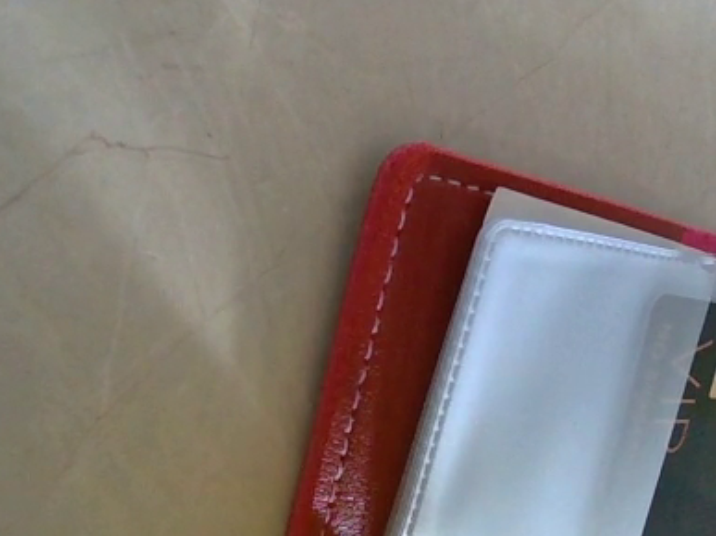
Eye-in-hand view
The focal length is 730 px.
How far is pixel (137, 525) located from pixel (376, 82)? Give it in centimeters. 5.2
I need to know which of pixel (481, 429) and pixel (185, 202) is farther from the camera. pixel (481, 429)
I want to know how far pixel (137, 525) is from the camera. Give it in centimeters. 7.4
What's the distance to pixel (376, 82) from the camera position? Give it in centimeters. 8.0
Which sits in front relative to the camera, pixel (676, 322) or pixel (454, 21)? pixel (454, 21)
